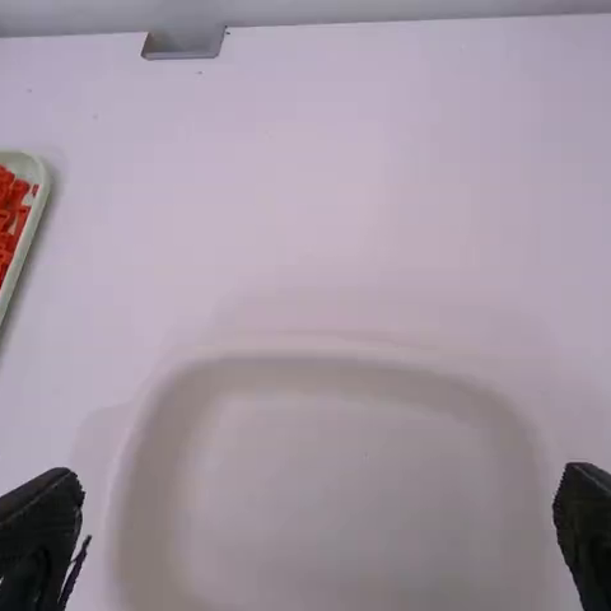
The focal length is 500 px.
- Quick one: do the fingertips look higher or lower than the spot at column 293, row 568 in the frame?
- Higher.
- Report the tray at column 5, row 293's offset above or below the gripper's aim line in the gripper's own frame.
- Down 5.0 centimeters.
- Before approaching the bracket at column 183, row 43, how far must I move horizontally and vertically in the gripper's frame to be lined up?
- Left 10.9 centimeters and up 9.2 centimeters.
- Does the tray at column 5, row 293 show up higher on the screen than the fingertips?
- Yes.
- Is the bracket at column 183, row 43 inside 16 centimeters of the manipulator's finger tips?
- No.
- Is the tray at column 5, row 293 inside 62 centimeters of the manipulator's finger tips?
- Yes.
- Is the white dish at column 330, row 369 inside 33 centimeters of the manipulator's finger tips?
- Yes.
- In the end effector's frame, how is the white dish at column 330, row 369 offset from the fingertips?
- Right 0.4 centimeters, down 5.8 centimeters and forward 13.5 centimeters.
